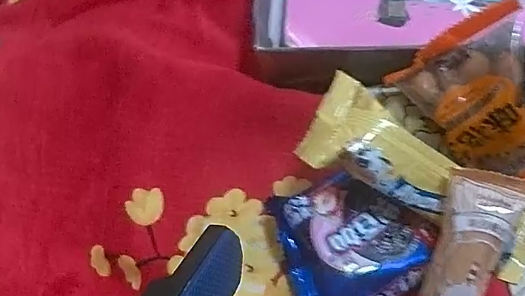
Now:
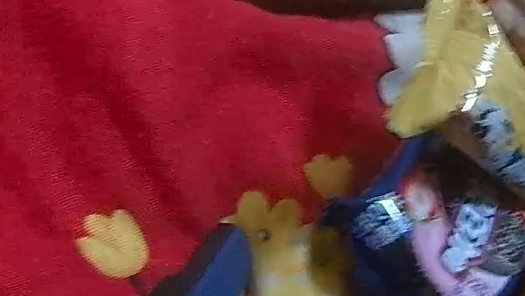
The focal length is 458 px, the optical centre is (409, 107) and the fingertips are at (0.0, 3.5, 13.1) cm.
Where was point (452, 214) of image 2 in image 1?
[350, 216]
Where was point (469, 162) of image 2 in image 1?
[367, 185]
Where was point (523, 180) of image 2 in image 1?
[415, 201]
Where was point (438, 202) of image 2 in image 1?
[339, 206]
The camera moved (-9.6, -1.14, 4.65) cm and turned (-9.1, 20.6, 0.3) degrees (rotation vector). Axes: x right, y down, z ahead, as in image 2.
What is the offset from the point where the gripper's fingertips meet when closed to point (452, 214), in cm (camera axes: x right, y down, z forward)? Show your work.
Match in image 1: (350, 216)
Lens distortion: small
With the camera's turn undone = (350, 216) rotated by (9.1, -20.6, -0.3) degrees = (170, 150)
Disparity in x = 170 - 452 = -282 px
Pixels from centre = 170 - 409 = -239 px
Depth = (focal length * move right - pixels from centre * move ahead) / disparity = (458 * (-9.6) - (-239) * 4.65) / (-282) = (-4396.8 - (-1111.35)) / (-282) = -3285.45 / (-282) = 11.7 cm
Right of the camera = (x - centre x) * depth / focal length = (452 - 409) * 11.7 / 458 = 1.1 cm
Down from the camera = (y - centre y) * depth / focal length = (214 - 107) * 11.7 / 458 = 2.7 cm
Offset = (right, down, depth) - fingertips = (1.1, 2.7, 11.7) - (0.0, 3.5, 13.1) = (1.1, -0.8, -1.4) cm
Would the fingertips close on that exact spot? maybe
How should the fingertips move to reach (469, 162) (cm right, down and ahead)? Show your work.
Match in image 1: (367, 185)
Lens distortion: small
With the camera's turn undone = (367, 185) rotated by (9.1, -20.6, -0.3) degrees = (189, 116)
Disparity in x = 189 - 469 = -280 px
Pixels from centre = 189 - 409 = -220 px
Depth = (focal length * move right - pixels from centre * move ahead) / disparity = (458 * (-9.6) - (-220) * 4.65) / (-280) = (-4396.8 - (-1023)) / (-280) = -3373.8 / (-280) = 12.0 cm
Right of the camera = (x - centre x) * depth / focal length = (469 - 409) * 12.0 / 458 = 1.6 cm
Down from the camera = (y - centre y) * depth / focal length = (162 - 107) * 12.0 / 458 = 1.4 cm
Offset = (right, down, depth) - fingertips = (1.6, 1.4, 12.0) - (0.0, 3.5, 13.1) = (1.6, -2.1, -1.1) cm
Would the fingertips close on that exact spot? no
